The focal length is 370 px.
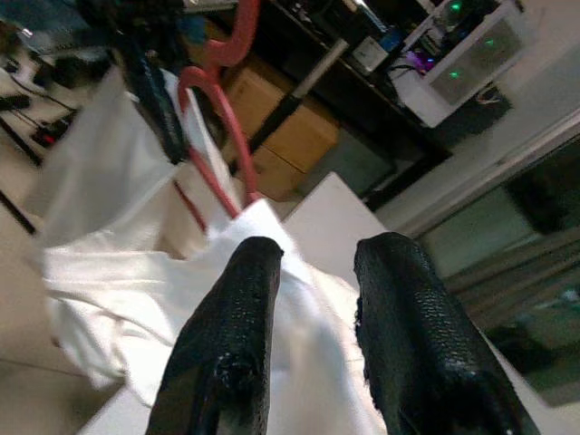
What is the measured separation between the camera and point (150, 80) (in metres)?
0.23

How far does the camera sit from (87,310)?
27.3 centimetres

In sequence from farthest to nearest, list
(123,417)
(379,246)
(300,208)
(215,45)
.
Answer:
(300,208) > (123,417) > (215,45) > (379,246)

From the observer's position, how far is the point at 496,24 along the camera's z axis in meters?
1.16

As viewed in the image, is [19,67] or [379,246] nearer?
[379,246]

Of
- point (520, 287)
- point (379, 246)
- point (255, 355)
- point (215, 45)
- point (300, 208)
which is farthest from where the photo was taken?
point (520, 287)

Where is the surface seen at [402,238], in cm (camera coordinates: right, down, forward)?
(2.8, 0.6, 9.1)

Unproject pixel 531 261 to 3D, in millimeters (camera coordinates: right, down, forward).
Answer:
(766, 153, 1146)

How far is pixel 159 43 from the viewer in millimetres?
249

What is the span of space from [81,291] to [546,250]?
127.1 cm

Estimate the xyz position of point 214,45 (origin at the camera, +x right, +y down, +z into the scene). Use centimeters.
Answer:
(-3.5, -7.9, 17.2)

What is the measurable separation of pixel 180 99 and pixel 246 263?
187 mm

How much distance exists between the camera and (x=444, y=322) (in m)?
0.06

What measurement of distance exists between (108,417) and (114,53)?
228 millimetres

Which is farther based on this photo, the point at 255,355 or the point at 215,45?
the point at 215,45

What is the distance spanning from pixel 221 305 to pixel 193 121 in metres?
0.19

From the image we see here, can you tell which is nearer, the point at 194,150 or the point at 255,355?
the point at 255,355

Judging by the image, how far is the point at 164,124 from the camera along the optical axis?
0.769 ft

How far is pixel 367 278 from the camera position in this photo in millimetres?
86

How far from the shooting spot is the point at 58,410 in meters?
0.87

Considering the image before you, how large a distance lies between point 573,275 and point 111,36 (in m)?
1.27

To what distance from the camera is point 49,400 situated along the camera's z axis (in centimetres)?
86.7

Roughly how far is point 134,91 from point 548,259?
1.27 meters
